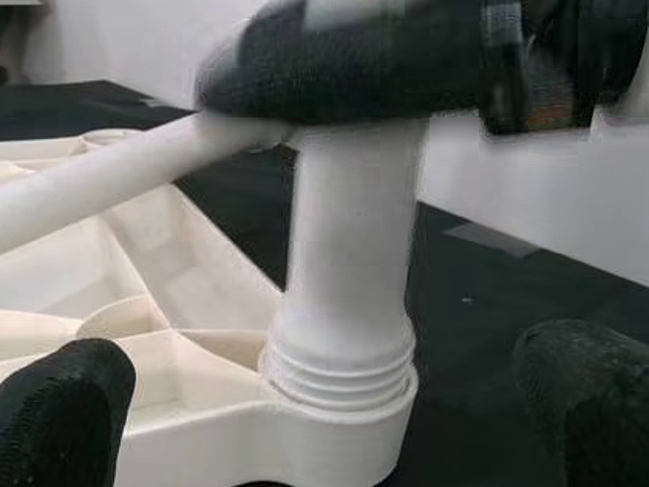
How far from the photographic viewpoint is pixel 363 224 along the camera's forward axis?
20.3 cm

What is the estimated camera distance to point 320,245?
0.704ft

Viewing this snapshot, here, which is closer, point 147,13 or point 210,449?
point 210,449

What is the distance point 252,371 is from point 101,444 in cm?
15.8

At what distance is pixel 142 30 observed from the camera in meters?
0.877

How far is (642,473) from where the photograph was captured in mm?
70

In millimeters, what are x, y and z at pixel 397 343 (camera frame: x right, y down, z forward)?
(27, 37, 230)

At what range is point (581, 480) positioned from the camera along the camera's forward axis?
80 mm

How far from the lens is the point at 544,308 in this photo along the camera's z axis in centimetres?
41.7

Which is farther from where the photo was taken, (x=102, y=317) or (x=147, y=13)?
(x=147, y=13)

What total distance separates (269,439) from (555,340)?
150mm

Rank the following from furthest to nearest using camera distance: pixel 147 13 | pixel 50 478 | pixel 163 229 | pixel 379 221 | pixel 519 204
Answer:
pixel 147 13
pixel 519 204
pixel 163 229
pixel 379 221
pixel 50 478

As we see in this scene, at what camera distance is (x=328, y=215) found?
0.206m

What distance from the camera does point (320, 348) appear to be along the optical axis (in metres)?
0.224

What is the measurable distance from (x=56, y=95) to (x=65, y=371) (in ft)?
2.578

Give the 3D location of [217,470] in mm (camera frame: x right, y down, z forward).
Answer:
(-38, 81, 215)

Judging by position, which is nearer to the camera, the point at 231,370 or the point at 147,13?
the point at 231,370

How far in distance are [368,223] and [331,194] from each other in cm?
1.5

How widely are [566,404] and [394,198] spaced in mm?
121

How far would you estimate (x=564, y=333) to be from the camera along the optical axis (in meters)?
0.094

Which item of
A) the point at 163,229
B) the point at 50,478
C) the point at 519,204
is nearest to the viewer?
the point at 50,478

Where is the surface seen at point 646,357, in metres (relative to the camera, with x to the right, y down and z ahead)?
(0.040, 0.014, 0.079)

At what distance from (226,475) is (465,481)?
9.8 cm
